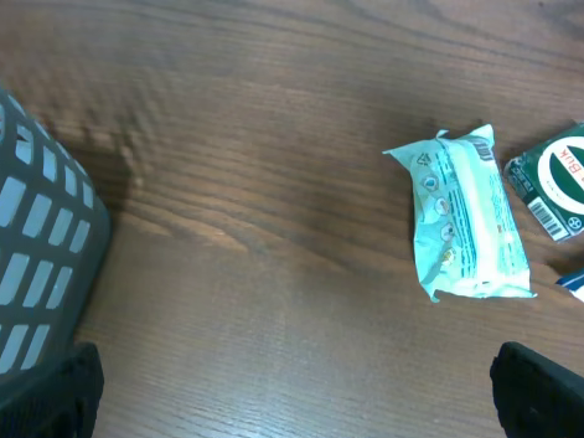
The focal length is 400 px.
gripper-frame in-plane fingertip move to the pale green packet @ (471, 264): Right: 11 cm, then down: 6 cm.
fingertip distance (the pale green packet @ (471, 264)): 19 cm.
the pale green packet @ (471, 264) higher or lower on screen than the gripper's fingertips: Higher.
